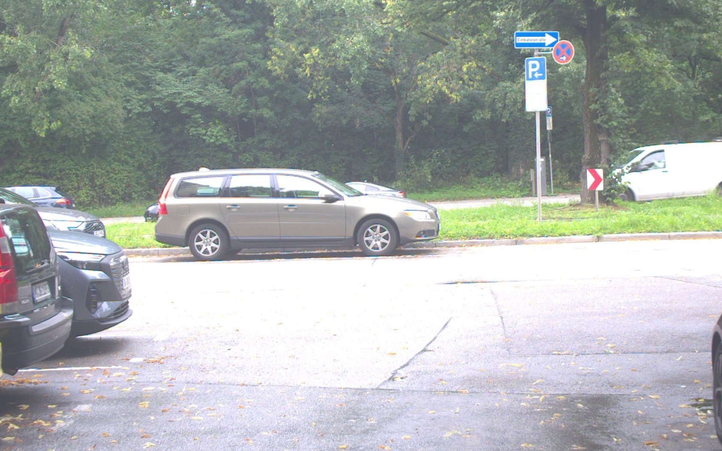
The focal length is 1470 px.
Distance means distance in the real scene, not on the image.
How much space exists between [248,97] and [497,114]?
10891 mm

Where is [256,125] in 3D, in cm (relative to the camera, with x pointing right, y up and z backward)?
(-467, 442, -6557)

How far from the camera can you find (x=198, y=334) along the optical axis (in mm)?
14447

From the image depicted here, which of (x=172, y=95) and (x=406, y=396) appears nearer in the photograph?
(x=406, y=396)

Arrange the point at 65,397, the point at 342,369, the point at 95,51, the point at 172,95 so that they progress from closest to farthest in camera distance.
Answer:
the point at 65,397, the point at 342,369, the point at 95,51, the point at 172,95

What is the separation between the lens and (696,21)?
1364 inches

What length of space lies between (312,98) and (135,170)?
8.09 meters

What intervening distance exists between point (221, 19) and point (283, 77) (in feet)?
27.0

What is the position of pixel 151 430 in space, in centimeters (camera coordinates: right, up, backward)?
(-137, -133, -963)

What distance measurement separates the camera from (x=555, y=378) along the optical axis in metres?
11.3

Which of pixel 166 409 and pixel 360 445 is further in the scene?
pixel 166 409

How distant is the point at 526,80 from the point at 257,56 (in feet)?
38.1

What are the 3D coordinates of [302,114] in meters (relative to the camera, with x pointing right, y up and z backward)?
(-2.49, 4.71, -62.83)

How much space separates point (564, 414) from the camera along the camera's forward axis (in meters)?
9.76

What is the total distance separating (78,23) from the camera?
5839 centimetres

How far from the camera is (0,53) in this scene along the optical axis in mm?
56816

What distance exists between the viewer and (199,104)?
2414 inches

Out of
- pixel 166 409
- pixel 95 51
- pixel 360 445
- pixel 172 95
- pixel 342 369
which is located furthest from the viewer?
pixel 172 95

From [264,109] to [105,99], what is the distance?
6.79 metres

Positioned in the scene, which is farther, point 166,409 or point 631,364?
point 631,364

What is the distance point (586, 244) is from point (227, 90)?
37738mm

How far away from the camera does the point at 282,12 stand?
6762cm

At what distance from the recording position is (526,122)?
62789mm
